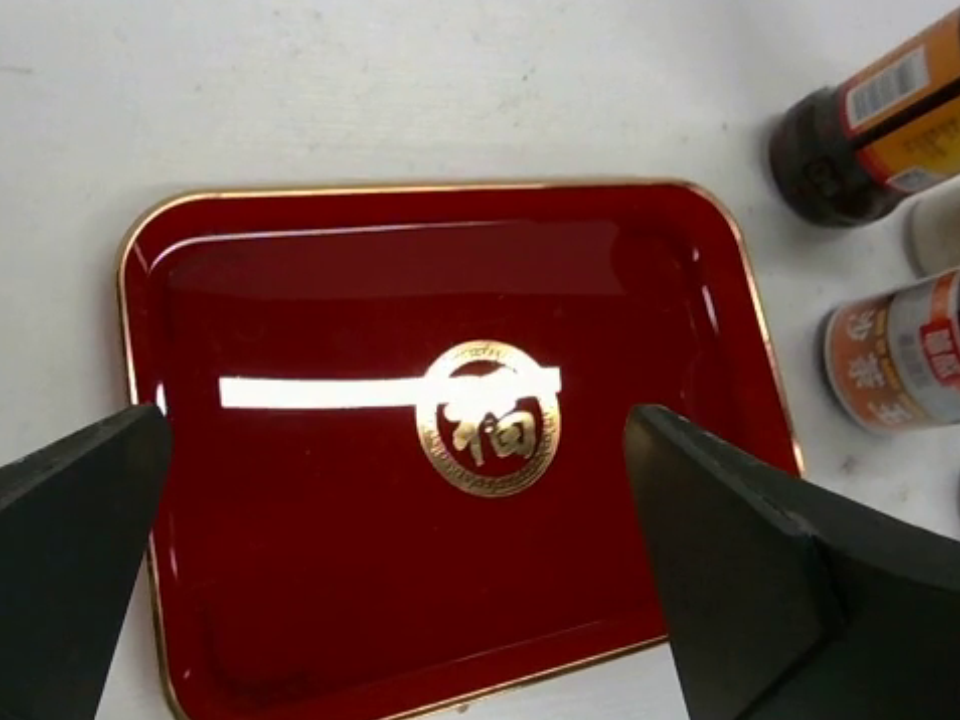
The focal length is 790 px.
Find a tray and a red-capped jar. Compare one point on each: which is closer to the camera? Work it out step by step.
Tray: pixel (294, 548), depth ≈ 24.6 cm
Red-capped jar: pixel (936, 93), depth ≈ 28.9 cm
Depths: 24.6 < 28.9
Closer to the camera: tray
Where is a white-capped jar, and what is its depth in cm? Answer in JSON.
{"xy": [956, 336], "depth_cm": 28.4}
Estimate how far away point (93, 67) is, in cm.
26.4
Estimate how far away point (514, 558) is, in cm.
27.1
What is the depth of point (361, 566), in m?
0.252
